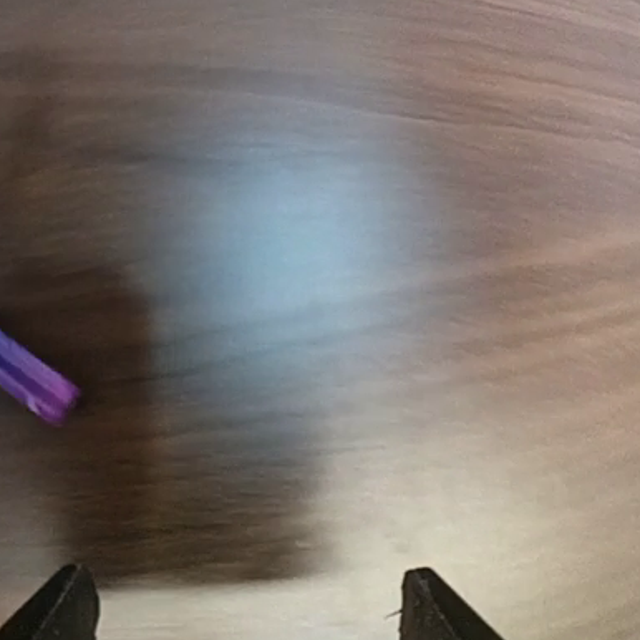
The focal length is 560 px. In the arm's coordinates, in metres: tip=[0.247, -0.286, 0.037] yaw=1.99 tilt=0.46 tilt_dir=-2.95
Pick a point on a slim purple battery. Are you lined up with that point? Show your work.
Slim purple battery: at (48, 395)
Where the gripper would land: (231, 534)
Error right in the picture ≈ -0.040 m
Error up in the picture ≈ 0.034 m
Picture right, in the arm's axes = (cos(yaw), sin(yaw)) = (cos(1.99), sin(1.99)) = (-0.407, 0.913)
Picture up, in the arm's axes = (-sin(yaw), cos(yaw)) = (-0.913, -0.407)
Move = error right * picture right + error up * picture up = -0.040 * (-0.407, 0.913) + 0.034 * (-0.913, -0.407) = (-0.015, -0.050) m
Goal = tip + move = (0.247, -0.286) + (-0.015, -0.050) = (0.232, -0.336) m
Length of the move = sqrt((-0.015)^2 + (-0.050)^2) = 0.052 m
Lined up (within 0.02 m)? 0.052 >= 0.02, so no
